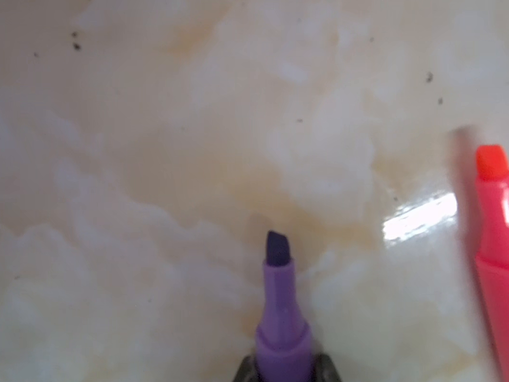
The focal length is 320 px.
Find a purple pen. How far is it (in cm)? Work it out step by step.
Location: (284, 335)
Endpoints: (256, 354), (312, 354)
Size in the image = 312 - 256 = 56 px
True size ~ 1.4 cm
Depth = focal length * true size / size in the image = 320 * 1.4 / 56 = 8.0 cm
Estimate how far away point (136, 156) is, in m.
0.075
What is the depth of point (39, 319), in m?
0.088
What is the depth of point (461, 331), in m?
0.083
